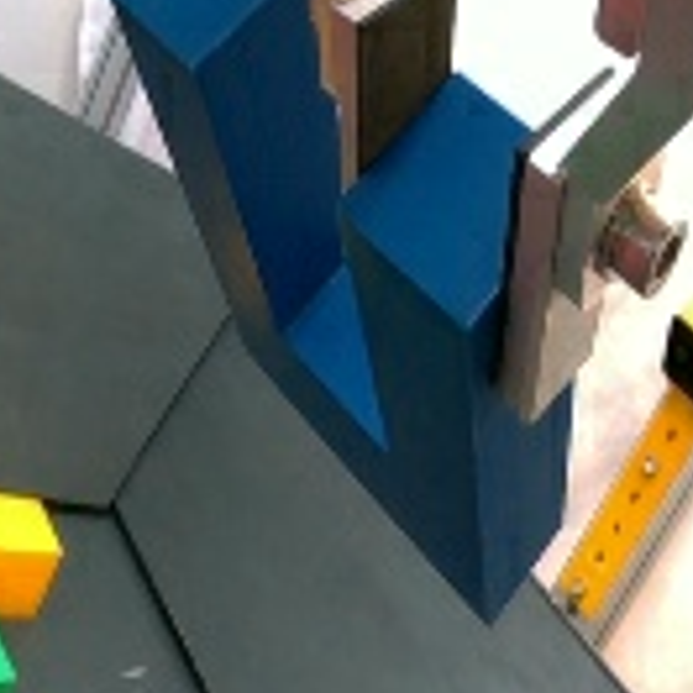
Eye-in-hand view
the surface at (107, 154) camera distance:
24.4in
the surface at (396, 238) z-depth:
5.3in
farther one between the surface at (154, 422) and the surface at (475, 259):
the surface at (154, 422)
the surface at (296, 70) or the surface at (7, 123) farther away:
the surface at (7, 123)
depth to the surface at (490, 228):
5.2in
